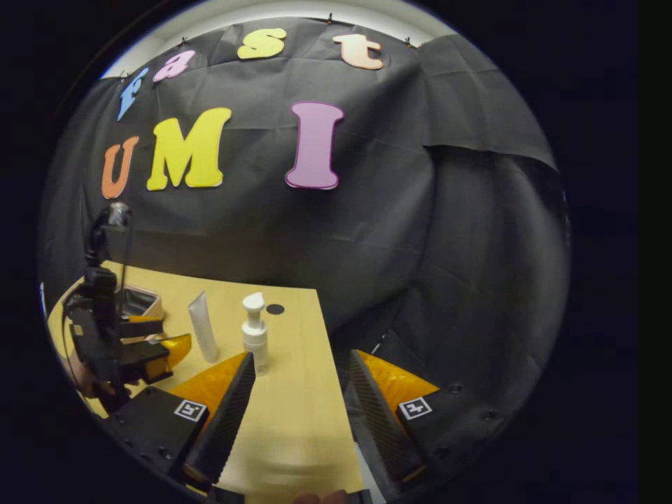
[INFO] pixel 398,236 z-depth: 86cm.
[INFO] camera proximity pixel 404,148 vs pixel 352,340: Pixel 404,148.
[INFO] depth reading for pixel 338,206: 78cm.
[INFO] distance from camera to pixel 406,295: 98cm.
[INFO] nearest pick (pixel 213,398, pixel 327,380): Pixel 213,398.
